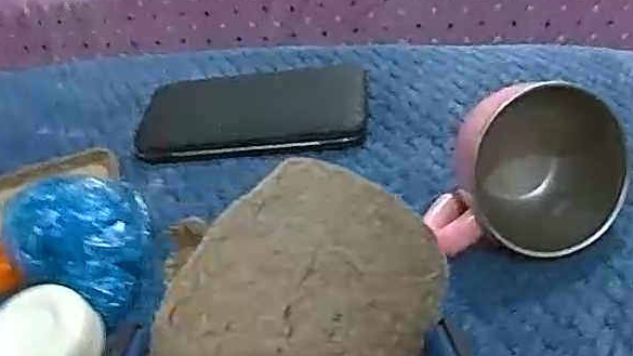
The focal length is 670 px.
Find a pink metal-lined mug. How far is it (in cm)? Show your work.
Pixel: (543, 163)
Endpoints: (525, 255), (529, 83)
Size in pixels = sqrt((529 - 525)^2 + (255 - 83)^2) = 172 px
True size: about 7.5 cm
Distance from the camera = focal length * true size / size in pixels = 670 * 7.5 / 172 = 29.2 cm
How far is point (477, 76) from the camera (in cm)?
42.8
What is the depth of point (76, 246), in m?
0.304
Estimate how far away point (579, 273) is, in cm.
26.4
